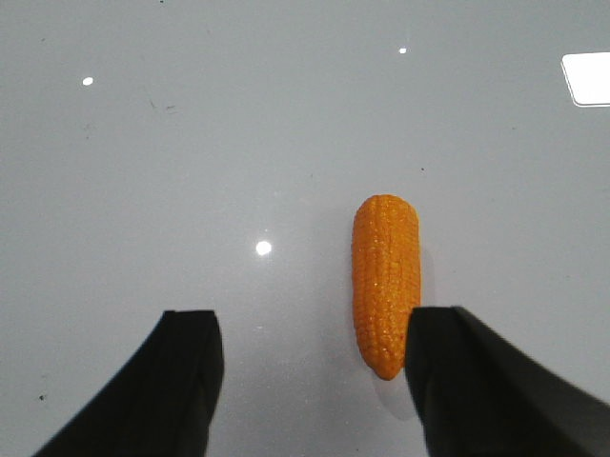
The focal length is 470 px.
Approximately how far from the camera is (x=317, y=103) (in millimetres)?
481

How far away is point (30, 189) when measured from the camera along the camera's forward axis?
46.9 cm

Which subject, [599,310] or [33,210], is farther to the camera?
[33,210]

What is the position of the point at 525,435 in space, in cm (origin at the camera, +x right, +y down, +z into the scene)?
(3.4, 3.3, 7.3)

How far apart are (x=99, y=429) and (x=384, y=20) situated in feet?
1.807

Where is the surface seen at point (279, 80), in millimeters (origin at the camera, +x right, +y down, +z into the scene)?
(-24, -149, 510)

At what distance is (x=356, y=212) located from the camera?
0.367 meters

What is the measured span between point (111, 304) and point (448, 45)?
419mm

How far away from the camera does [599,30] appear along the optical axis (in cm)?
48.4

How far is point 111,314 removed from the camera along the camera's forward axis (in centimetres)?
37.6

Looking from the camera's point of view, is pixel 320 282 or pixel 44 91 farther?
pixel 44 91

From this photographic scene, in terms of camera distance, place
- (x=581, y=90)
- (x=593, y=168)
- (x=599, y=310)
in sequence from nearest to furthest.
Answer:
(x=599, y=310) < (x=593, y=168) < (x=581, y=90)

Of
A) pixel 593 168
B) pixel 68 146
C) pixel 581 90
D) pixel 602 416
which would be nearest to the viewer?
pixel 602 416

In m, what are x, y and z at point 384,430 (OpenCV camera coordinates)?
(0.053, 0.137, 0.304)

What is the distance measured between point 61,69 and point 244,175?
31.1 cm

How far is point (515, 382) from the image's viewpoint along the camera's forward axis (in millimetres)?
80

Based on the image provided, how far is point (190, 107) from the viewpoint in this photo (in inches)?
19.92

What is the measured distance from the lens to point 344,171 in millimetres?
427

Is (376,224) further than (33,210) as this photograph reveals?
No

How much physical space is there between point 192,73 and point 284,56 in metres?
0.107

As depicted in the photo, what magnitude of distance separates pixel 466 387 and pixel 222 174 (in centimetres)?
38.1

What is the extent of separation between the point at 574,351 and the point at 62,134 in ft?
1.678

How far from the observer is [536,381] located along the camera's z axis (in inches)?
3.13
